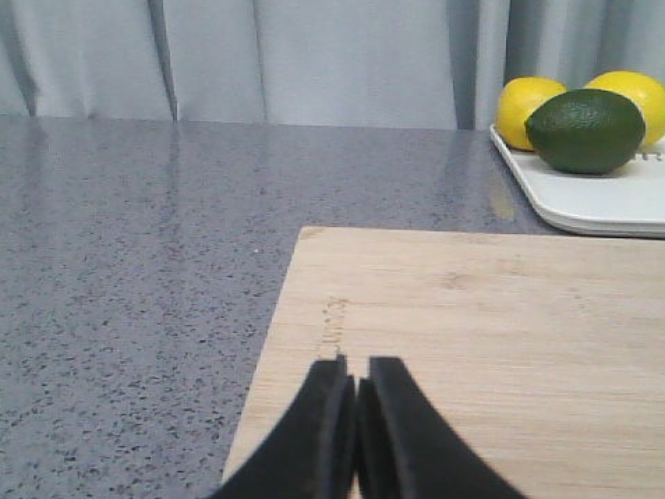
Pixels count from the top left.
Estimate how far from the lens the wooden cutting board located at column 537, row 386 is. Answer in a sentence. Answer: The wooden cutting board located at column 537, row 386 has a depth from the camera of 24.4 cm.
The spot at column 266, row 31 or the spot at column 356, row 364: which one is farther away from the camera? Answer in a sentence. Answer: As for the spot at column 266, row 31 and the spot at column 356, row 364, the farther away is the spot at column 266, row 31.
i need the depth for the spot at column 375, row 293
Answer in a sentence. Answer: From the lens, the spot at column 375, row 293 is about 31.0 cm away.
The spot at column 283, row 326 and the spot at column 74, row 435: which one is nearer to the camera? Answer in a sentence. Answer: The spot at column 283, row 326 and the spot at column 74, row 435 differ in depth, and the closer of them is the spot at column 74, row 435.
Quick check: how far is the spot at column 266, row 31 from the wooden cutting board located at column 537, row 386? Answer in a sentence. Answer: The vector from the spot at column 266, row 31 to the wooden cutting board located at column 537, row 386 has a length of 49.5 cm.
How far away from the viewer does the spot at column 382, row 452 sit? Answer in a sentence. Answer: The camera sees the spot at column 382, row 452 at a depth of 9.5 cm.
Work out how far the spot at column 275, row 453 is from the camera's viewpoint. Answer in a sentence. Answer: Along the camera's viewing axis, the spot at column 275, row 453 is 8.6 cm out.
